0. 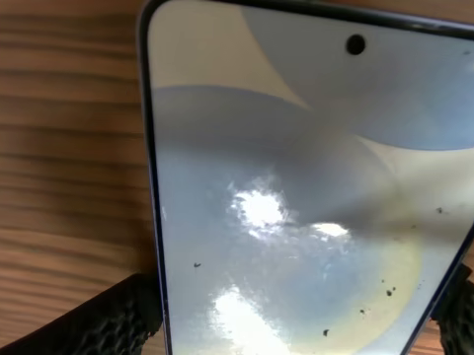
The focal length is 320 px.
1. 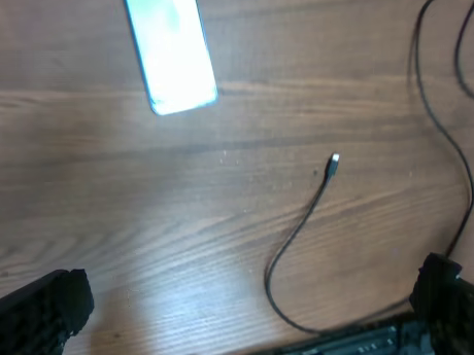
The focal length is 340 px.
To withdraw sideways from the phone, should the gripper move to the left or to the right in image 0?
left
